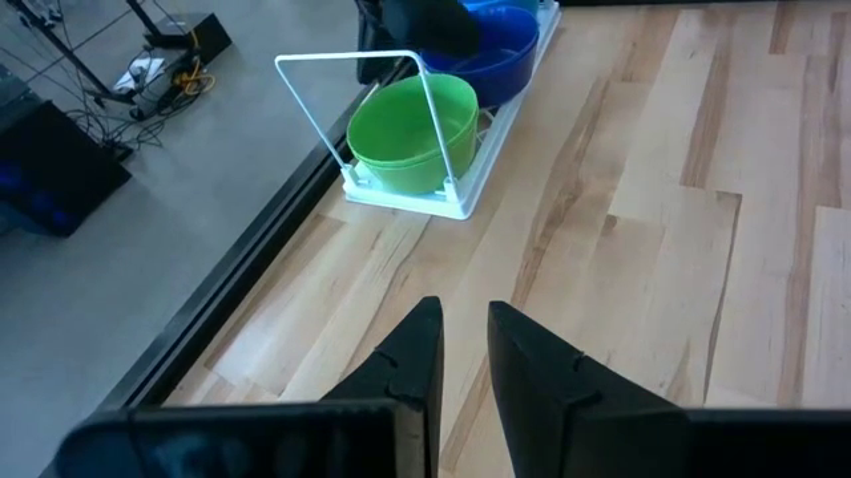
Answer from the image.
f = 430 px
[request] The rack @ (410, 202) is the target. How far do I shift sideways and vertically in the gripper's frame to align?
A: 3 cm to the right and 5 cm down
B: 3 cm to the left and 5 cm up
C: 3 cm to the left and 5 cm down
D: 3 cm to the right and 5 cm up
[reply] C
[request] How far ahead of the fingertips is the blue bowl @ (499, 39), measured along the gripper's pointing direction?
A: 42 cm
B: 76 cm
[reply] A
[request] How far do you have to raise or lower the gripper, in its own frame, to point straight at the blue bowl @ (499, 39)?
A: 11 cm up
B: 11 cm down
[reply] A
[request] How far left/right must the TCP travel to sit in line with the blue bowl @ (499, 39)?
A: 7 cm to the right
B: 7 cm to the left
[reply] A
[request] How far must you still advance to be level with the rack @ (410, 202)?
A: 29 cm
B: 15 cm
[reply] A
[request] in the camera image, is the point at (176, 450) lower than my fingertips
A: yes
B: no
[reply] A
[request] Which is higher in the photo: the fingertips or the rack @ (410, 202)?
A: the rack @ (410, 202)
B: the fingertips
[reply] A
